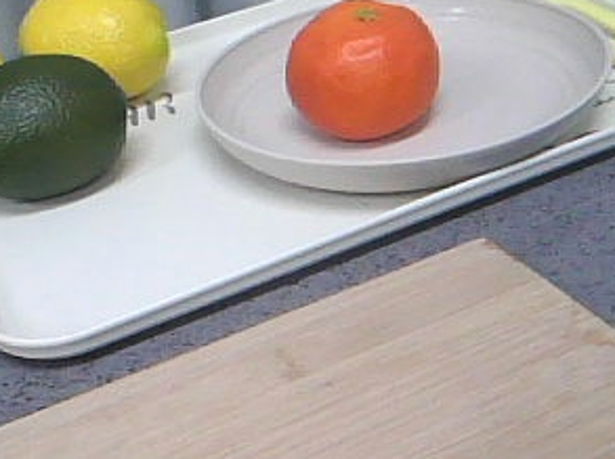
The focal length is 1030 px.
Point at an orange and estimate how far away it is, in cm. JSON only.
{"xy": [364, 63], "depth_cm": 45.2}
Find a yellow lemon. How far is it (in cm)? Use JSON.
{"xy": [101, 22], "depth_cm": 52.6}
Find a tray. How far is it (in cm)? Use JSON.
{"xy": [64, 277], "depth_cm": 42.9}
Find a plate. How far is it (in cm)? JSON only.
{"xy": [525, 63], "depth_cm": 53.3}
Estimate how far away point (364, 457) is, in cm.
30.3
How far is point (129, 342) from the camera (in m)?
0.389
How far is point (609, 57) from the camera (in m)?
0.468
